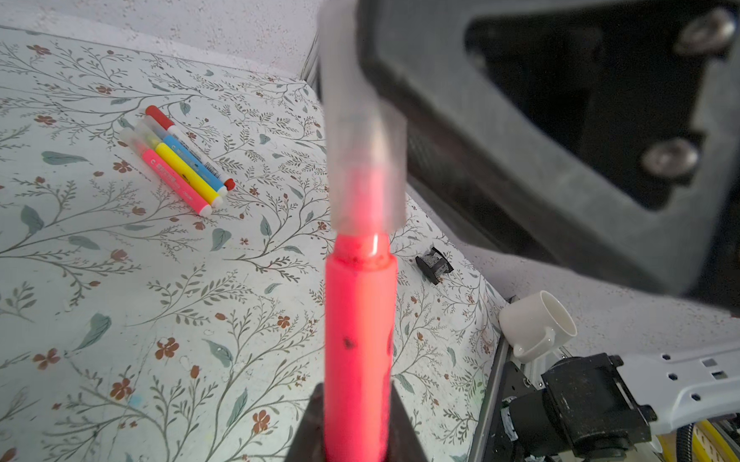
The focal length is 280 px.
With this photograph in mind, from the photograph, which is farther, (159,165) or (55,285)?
(159,165)

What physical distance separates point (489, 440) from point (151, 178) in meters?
0.496

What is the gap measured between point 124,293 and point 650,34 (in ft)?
1.073

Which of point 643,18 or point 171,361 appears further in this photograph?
point 171,361

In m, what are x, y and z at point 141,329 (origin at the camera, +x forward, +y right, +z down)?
(0.222, -0.188, 0.076)

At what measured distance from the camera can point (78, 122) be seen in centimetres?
30.1

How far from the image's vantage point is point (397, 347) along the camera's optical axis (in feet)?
1.198

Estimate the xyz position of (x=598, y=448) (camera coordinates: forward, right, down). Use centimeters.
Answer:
(29.9, 23.5, 21.0)

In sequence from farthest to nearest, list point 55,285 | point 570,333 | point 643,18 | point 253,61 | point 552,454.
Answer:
1. point 253,61
2. point 570,333
3. point 552,454
4. point 55,285
5. point 643,18

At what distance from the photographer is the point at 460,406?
1.195ft

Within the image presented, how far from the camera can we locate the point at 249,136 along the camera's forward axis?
459 millimetres

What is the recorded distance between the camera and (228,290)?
0.930 ft

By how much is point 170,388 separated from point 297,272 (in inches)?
6.44

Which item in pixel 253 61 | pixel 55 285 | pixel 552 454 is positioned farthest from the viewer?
pixel 253 61

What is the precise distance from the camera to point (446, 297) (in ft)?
1.622

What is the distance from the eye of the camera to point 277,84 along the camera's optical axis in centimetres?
63.6

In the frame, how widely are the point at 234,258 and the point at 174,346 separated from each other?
10.4cm

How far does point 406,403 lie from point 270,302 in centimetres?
18.8

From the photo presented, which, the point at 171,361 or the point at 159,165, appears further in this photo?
the point at 159,165

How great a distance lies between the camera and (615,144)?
0.215 ft

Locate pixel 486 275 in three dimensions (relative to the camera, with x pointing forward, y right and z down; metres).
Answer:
(0.666, 0.268, 0.098)

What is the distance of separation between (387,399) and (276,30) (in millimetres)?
758

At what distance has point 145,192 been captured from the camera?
0.970 ft
